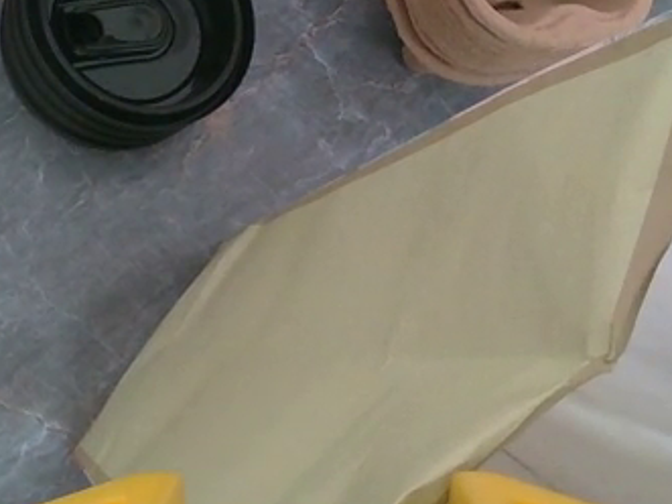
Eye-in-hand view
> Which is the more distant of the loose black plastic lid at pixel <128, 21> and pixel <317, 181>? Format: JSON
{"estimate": "pixel <317, 181>"}
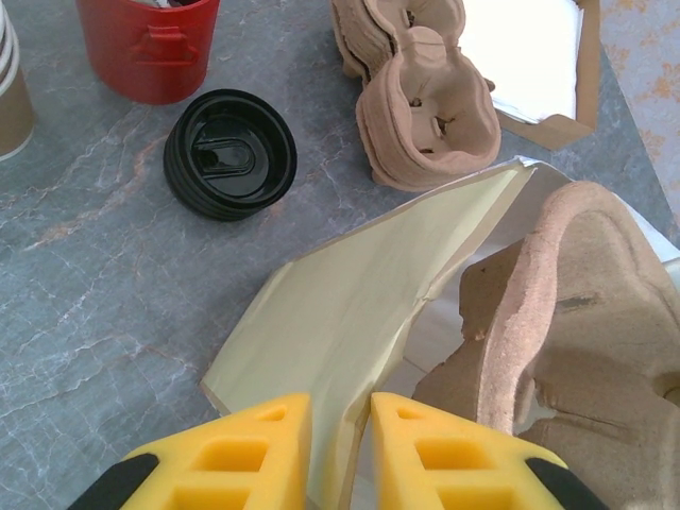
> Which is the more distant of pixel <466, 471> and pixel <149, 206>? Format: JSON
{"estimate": "pixel <149, 206>"}
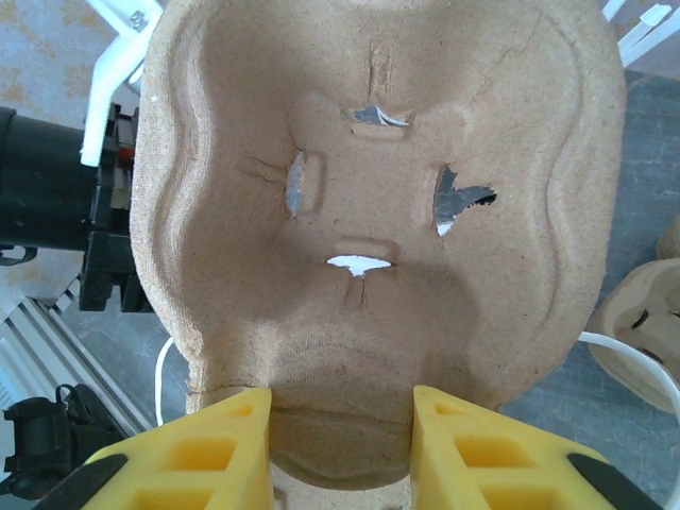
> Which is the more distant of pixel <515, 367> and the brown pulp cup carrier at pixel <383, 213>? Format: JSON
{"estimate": "brown pulp cup carrier at pixel <383, 213>"}
